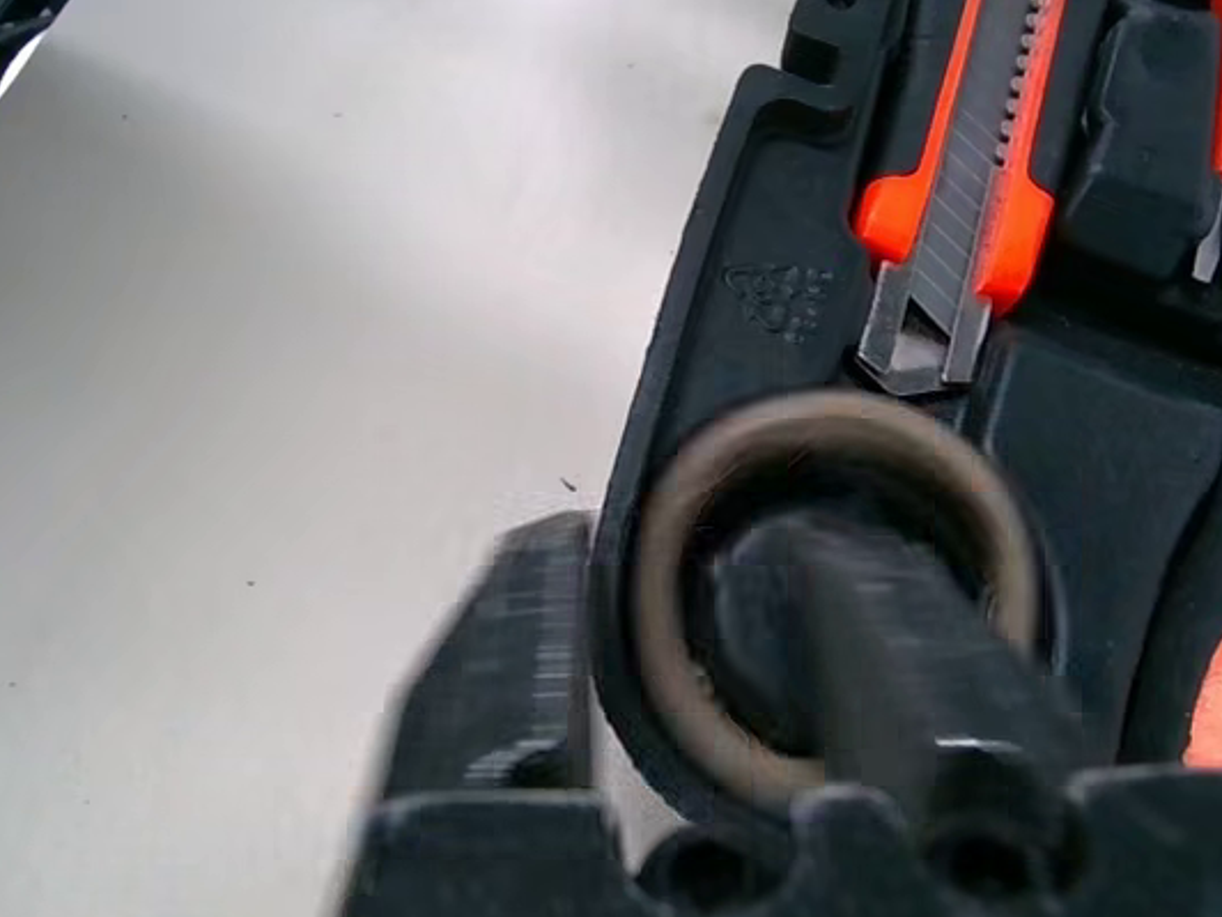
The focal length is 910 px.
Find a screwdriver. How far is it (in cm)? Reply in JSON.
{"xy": [954, 212], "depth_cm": 13.7}
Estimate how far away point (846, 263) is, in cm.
13.3
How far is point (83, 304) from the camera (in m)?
0.149
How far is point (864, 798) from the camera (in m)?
0.064
